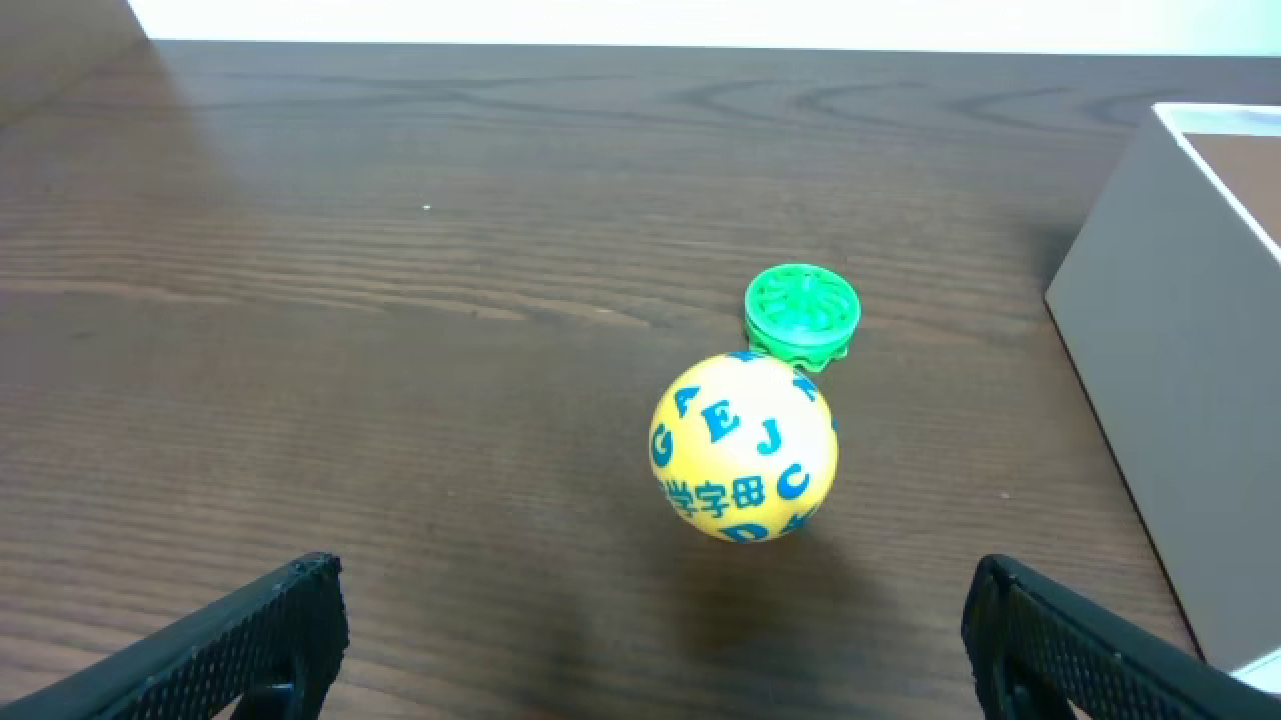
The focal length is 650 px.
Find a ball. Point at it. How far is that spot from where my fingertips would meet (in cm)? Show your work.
Where the fingertips would meet: pixel (638, 590), depth: about 9.5 cm
Ball: pixel (741, 427), depth: about 20.0 cm
Ahead = object depth - fingertip depth = 20.0 - 9.5 = 10.5 cm
Right of the fingertips: about 3.1 cm
Down from the fingertips: about -1.3 cm
Straight-line distance = sqrt(ahead^2 + right^2 + down^2) = sqrt(10.5^2 + 3.1^2 + (-1.3)^2) = 11.0 cm
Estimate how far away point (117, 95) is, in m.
0.52
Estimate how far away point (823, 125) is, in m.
0.45
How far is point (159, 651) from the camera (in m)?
0.07
